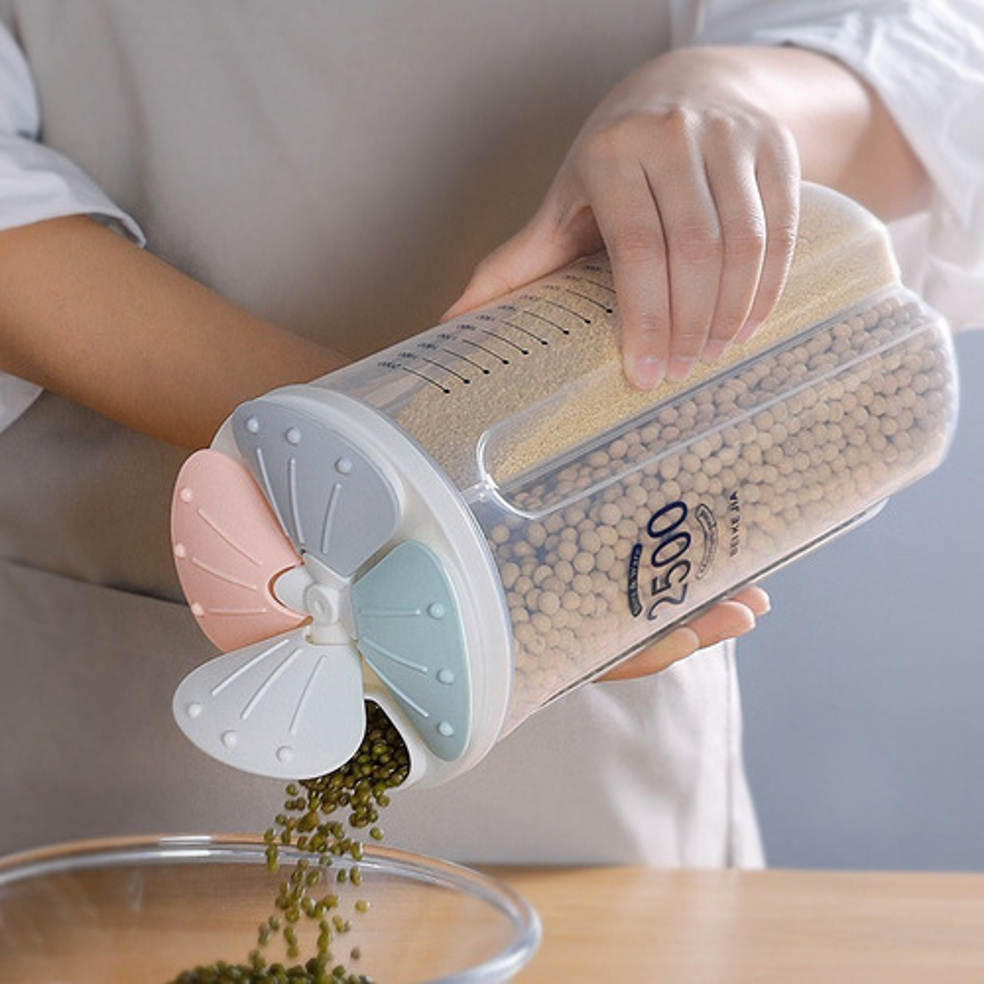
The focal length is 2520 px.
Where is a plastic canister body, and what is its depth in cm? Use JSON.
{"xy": [668, 451], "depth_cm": 86.5}
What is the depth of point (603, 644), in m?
0.856
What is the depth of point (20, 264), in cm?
102.8
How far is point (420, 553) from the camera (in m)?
0.784
